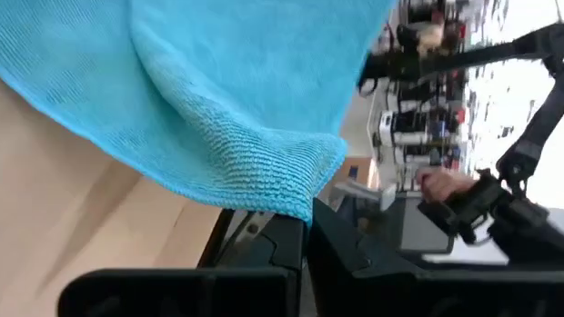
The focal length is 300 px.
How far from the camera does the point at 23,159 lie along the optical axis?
174mm

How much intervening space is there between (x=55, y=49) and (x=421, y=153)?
5130mm

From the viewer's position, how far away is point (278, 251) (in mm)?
66

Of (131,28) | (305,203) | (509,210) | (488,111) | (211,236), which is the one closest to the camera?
(305,203)

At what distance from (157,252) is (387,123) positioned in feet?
15.46

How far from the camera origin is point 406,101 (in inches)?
187.40

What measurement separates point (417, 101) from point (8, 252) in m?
5.12

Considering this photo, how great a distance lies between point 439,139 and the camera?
15.026 feet

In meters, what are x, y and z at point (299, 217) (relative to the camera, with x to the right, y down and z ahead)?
(0.005, 0.017, 0.086)

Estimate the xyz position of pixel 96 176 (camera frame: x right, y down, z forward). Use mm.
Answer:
(-134, 13, 212)

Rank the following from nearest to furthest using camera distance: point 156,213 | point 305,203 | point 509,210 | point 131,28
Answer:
1. point 305,203
2. point 131,28
3. point 156,213
4. point 509,210

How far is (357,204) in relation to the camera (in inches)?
80.40

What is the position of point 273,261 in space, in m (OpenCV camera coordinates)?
(-0.002, 0.021, 0.061)

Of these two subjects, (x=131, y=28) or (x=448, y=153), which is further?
(x=448, y=153)

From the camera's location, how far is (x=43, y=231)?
0.18m

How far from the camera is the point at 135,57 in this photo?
0.19 metres

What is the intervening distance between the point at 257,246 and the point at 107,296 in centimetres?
3.6

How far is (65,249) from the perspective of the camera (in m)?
0.20

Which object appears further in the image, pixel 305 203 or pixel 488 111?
pixel 488 111

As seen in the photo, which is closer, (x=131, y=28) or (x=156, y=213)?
(x=131, y=28)

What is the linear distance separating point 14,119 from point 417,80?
716 millimetres

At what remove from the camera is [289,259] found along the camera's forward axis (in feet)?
0.20

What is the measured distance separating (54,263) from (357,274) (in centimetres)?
21.7
